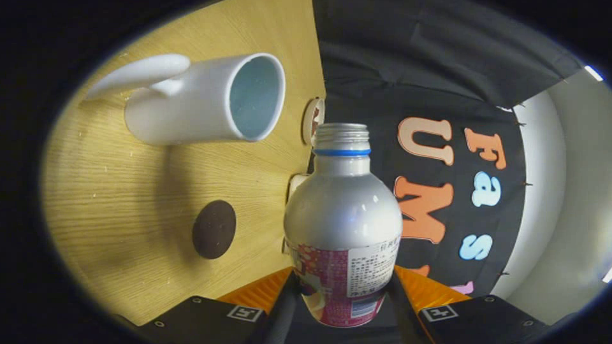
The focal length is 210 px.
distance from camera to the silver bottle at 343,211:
9 centimetres
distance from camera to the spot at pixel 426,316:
5 centimetres
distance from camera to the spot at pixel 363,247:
8 centimetres
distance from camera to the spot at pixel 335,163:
9 centimetres
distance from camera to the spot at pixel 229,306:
7 centimetres
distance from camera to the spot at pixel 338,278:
9 centimetres
